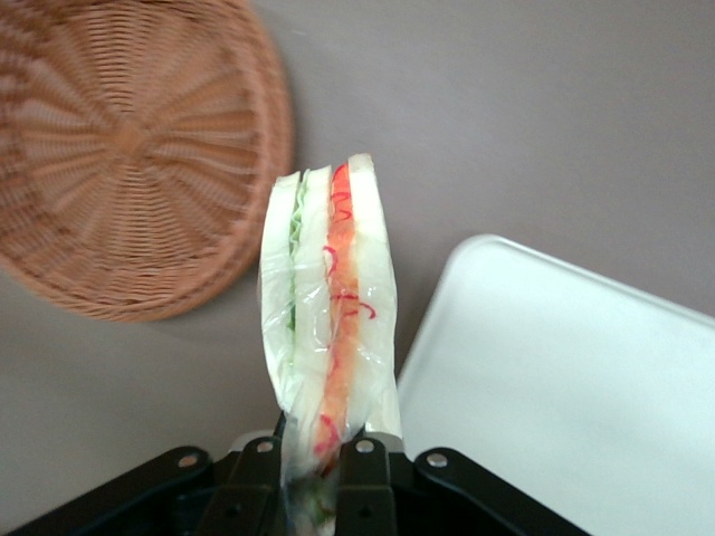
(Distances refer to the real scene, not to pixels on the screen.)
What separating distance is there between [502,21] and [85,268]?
1.328ft

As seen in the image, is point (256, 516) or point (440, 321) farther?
point (440, 321)

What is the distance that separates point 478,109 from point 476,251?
0.116 m

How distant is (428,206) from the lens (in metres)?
0.369

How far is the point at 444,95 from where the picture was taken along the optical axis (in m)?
0.351

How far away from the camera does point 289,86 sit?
360 millimetres

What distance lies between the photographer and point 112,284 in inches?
14.71

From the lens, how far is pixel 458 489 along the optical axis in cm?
9.8

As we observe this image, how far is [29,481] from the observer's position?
0.460 m

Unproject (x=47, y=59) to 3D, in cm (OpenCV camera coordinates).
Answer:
(-26.2, -18.0, 36.2)

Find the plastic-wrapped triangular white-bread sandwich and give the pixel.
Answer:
(330, 325)

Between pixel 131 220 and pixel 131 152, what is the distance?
0.058 m

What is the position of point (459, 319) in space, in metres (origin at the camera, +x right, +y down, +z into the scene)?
(0.087, 0.041, 0.382)

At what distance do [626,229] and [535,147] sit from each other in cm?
10.2

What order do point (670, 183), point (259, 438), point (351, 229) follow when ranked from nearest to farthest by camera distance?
point (259, 438) < point (351, 229) < point (670, 183)

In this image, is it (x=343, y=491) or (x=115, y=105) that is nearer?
(x=343, y=491)

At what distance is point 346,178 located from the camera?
0.195m

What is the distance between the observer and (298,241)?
0.173m
